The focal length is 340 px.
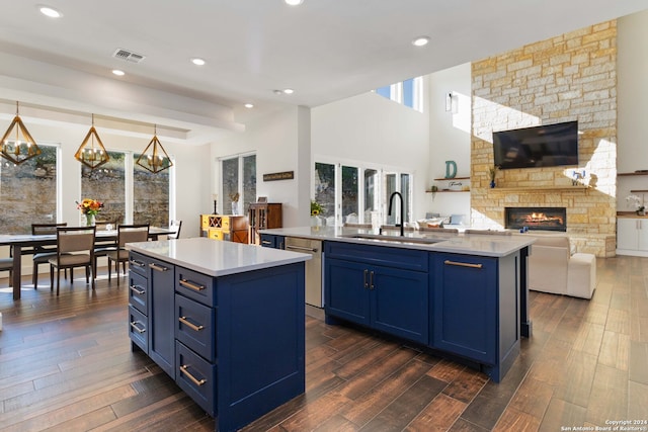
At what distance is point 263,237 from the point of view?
418cm

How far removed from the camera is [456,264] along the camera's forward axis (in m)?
2.37

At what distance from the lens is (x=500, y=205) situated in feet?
28.4

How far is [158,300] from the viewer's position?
7.45ft

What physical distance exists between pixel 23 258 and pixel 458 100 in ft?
36.9

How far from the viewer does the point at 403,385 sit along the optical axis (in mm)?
2225

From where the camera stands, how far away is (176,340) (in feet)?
6.73

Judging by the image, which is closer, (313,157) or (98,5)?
(98,5)

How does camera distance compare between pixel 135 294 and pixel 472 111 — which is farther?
pixel 472 111

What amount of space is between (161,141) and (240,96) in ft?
9.23

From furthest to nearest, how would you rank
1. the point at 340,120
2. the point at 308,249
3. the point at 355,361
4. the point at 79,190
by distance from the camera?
the point at 340,120 → the point at 79,190 → the point at 308,249 → the point at 355,361

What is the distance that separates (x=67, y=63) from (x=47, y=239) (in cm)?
233

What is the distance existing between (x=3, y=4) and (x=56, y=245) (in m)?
3.43

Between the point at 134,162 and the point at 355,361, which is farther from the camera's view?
the point at 134,162

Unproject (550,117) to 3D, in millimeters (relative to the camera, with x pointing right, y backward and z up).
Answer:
(5314, -7910, 2306)

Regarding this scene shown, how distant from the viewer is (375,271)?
2.86m

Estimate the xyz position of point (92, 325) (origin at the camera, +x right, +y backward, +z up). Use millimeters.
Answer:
(-2292, -3338, -1084)

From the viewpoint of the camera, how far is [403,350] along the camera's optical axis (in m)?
2.76

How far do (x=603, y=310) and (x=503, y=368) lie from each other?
227 cm

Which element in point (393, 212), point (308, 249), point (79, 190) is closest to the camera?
point (308, 249)

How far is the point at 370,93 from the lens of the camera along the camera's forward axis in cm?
861

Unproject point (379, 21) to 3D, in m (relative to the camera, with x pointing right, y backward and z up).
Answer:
(0.51, -3.11, 1.80)

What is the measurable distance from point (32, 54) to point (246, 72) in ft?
7.78
